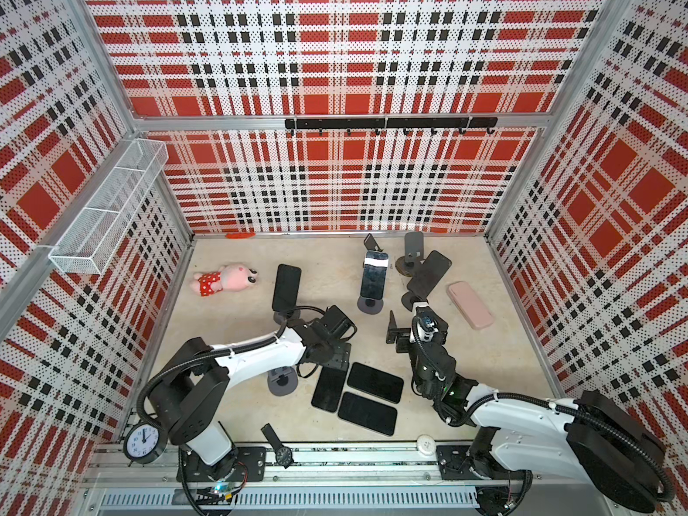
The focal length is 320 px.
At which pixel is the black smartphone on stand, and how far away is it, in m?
(379, 416), 0.819 m
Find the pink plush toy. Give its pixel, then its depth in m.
(232, 277), 1.001 m
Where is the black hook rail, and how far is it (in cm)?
(404, 123), 89.5 cm
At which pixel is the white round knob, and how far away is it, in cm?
(426, 445), 76.6 cm
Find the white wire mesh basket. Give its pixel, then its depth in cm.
(87, 245), 69.3 cm
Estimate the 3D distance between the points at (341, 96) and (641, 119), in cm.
67.4
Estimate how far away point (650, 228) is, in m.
0.656
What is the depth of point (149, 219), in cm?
102.6
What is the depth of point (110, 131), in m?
0.842
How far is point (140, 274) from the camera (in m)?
0.973
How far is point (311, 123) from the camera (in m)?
0.900
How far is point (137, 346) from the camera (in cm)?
95.0
